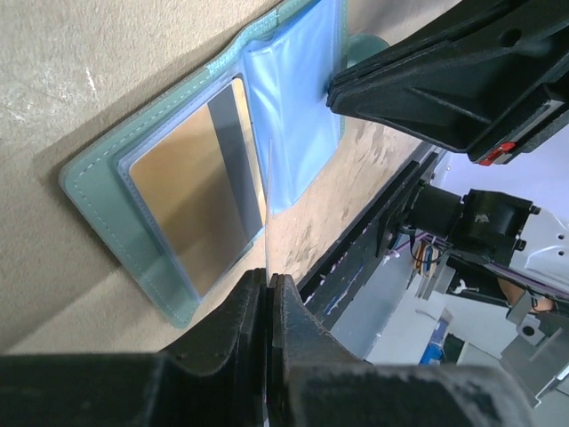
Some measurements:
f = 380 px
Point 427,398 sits 3.0 cm from the camera.
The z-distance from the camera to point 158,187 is 12.8 cm.
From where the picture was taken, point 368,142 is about 32.0 cm away.
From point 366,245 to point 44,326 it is 36.9 cm.
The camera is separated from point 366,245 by 44.7 cm.
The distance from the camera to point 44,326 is 12.1 cm.
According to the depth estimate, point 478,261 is 47.0 cm from the camera.
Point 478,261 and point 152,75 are 46.3 cm apart.
